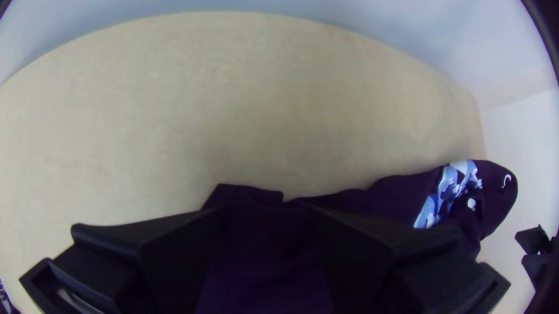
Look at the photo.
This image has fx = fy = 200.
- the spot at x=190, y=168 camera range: 140 millimeters
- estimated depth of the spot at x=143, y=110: 134 millimeters
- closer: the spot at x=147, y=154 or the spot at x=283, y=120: the spot at x=147, y=154
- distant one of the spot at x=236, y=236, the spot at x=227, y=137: the spot at x=227, y=137
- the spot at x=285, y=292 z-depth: 123 millimeters
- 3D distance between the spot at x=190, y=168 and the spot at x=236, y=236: 59 millimeters
